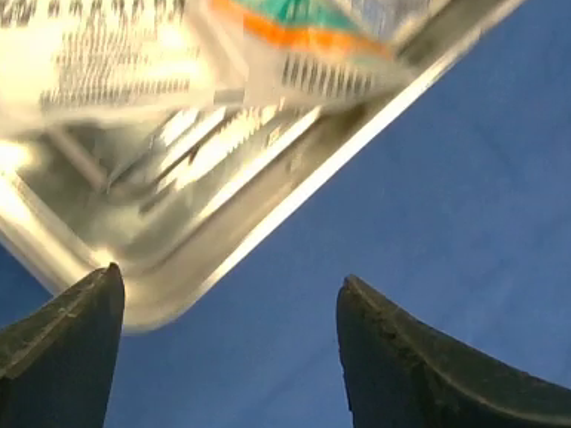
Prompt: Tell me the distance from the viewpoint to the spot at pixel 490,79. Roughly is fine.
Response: 28 cm.

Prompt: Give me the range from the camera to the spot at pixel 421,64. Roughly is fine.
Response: 23 cm.

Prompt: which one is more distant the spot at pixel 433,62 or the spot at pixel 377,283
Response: The spot at pixel 377,283.

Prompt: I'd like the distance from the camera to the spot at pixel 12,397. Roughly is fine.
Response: 7 cm.

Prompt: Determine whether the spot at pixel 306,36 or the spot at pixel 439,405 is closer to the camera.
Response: The spot at pixel 439,405.

